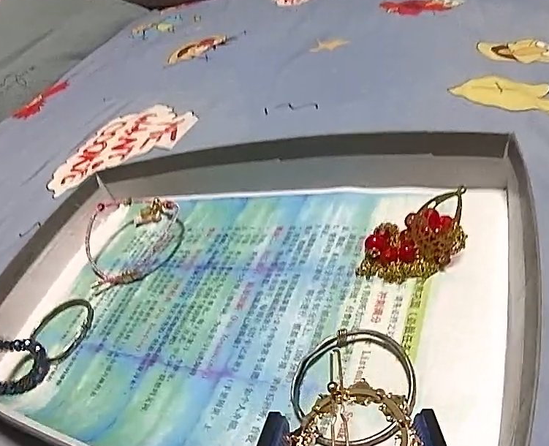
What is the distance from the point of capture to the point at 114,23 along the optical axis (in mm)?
1051

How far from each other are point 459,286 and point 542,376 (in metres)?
0.055

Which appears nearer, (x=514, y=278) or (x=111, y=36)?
(x=514, y=278)

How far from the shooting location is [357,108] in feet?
1.149

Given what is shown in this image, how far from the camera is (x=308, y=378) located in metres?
0.167

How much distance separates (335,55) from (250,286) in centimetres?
35.3

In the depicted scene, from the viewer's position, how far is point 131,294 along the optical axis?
0.812 feet

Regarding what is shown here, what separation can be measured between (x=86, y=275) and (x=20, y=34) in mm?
951

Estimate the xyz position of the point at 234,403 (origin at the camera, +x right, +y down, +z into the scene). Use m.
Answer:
(-0.017, 0.071, 0.169)

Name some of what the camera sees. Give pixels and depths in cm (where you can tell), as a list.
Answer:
- dark blue bead bracelet (9, 366)
- pink cord bracelet (137, 247)
- red bead ornament (414, 242): 20.0 cm
- grey tray (528, 276): 13.8 cm

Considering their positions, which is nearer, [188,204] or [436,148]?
[436,148]

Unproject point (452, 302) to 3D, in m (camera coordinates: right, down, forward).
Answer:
(0.073, 0.031, 0.173)

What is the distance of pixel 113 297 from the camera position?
0.251m

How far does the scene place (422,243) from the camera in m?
0.198

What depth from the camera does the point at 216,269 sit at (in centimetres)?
24.0

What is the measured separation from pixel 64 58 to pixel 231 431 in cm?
97.8

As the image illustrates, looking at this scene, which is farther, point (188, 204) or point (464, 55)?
point (464, 55)

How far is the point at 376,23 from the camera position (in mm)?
567
